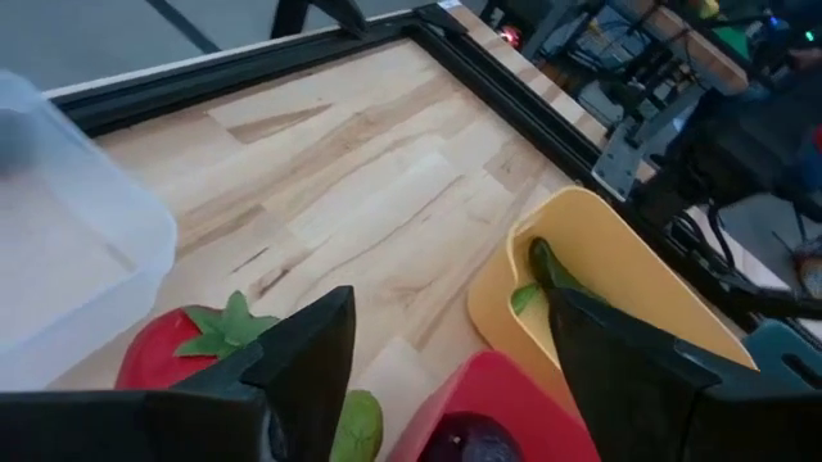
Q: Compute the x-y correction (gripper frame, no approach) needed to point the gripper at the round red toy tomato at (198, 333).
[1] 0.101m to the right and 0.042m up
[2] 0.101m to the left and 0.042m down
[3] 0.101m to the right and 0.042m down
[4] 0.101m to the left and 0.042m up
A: 2
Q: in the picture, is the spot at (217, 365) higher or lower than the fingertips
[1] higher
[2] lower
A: 2
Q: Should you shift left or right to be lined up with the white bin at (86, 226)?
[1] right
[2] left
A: 2
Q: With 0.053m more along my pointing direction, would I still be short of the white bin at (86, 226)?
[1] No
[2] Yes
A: 2
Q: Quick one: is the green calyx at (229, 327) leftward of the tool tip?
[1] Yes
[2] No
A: 1
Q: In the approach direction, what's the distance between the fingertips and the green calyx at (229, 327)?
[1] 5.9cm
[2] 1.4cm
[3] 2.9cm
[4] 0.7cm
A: 1
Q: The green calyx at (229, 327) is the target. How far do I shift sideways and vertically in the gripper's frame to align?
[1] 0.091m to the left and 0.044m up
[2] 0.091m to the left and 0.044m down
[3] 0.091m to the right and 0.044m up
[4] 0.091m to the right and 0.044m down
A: 2
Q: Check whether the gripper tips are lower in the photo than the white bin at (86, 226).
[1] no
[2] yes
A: 2
